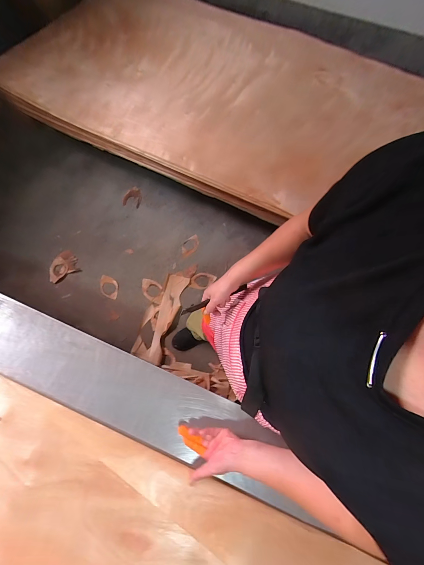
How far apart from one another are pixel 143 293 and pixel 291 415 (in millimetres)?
1282

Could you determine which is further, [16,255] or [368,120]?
[16,255]

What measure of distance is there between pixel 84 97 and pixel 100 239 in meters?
0.759

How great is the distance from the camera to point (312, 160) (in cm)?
125.7

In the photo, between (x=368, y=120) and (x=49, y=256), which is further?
(x=49, y=256)

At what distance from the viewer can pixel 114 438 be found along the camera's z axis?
1.794 feet

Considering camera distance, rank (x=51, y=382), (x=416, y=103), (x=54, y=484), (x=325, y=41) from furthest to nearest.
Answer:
1. (x=325, y=41)
2. (x=416, y=103)
3. (x=51, y=382)
4. (x=54, y=484)

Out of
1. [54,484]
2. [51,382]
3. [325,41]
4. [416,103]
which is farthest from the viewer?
[325,41]

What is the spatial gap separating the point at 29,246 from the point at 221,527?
165.4 centimetres

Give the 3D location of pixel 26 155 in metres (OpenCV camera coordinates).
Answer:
(-1.371, -0.939, 1.911)

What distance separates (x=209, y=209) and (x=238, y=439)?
1.297 m

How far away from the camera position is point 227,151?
1244 mm

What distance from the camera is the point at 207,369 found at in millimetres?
1318

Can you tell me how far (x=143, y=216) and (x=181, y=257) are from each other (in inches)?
15.41

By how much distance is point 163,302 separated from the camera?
1456mm

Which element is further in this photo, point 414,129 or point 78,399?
point 414,129

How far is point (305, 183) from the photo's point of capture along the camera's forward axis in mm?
1272

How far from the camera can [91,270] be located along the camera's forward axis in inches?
59.92

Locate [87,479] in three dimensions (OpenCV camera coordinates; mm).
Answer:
(-255, 406, 532)

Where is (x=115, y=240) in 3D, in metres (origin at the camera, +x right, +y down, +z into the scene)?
(-0.603, -0.266, 1.626)

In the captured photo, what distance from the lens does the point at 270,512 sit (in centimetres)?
51.0

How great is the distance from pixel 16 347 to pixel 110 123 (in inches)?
51.39

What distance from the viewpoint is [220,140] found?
1.260 metres
